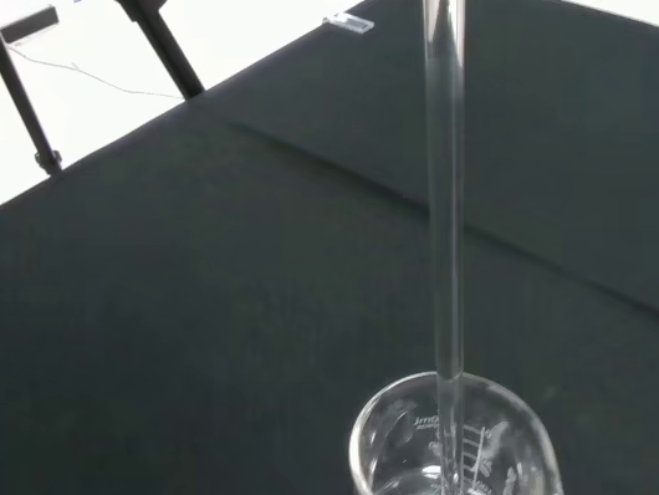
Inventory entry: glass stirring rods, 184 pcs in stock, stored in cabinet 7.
Q1. Does the spot at (149, 16) lie beyond 0.31 m of the camera? True or false?
A1. true

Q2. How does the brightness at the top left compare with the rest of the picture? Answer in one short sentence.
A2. The top left is overexposed and nearly white, while most of the picture is dark.

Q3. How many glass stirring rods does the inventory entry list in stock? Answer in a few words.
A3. 184 pcs

Q4. Pixel (384, 486) — depth?
A4. 0.308 m

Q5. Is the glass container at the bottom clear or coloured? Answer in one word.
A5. Clear

Q6. Which is nearer to us in this shot, pixel (478, 460) or pixel (153, 307)?
A6. pixel (478, 460)

Q7. Quick one: depth of pixel (108, 286)?
A7. 0.465 m

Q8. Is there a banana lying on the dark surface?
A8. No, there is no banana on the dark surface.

